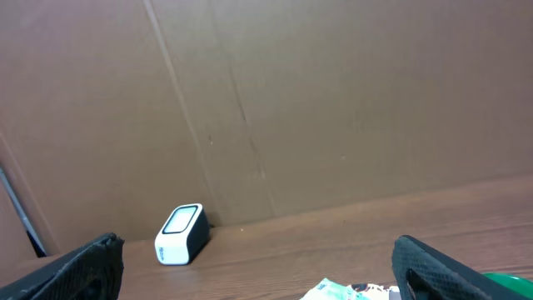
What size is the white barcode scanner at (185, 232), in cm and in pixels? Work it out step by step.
Actual size ≈ 14.7 cm
Edges: (164, 264), (202, 207)
Size in the image = √((202 - 164)² + (264 - 207)²) = 69 px
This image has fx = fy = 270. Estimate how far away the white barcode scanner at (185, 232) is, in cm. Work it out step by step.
Distance = focal length × actual size / size in the image = 270 × 14.7 / 69 = 57.5 cm
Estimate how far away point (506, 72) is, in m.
0.500
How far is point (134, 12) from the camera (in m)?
0.615
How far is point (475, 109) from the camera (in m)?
0.528
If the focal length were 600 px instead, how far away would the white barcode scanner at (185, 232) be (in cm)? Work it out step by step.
Distance = focal length × actual size / size in the image = 600 × 14.7 / 69 = 127.8 cm
